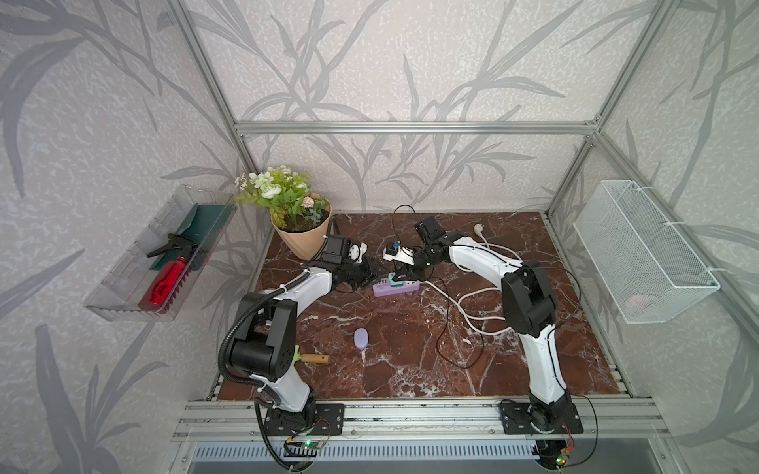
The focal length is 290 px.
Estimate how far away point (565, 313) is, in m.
0.946
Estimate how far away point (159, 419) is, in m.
0.694
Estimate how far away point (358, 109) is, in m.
0.931
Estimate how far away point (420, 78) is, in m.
0.868
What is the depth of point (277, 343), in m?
0.468
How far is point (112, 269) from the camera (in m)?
0.576
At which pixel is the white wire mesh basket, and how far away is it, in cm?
(656, 279), 62.2 cm
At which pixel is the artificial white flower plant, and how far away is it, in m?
(284, 191), 0.887 m
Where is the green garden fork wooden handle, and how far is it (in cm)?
(314, 358), 83.2 cm
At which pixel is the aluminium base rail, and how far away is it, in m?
(617, 419), 0.763 m
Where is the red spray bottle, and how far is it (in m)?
(167, 277), 0.613 m
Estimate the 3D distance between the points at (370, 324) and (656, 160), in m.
0.923
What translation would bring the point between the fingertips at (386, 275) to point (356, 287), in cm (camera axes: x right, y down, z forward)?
-8.6, 3.0, -5.7
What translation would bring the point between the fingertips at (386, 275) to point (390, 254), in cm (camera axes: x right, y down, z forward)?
1.4, -6.8, -8.4
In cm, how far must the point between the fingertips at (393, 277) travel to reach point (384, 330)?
16.6
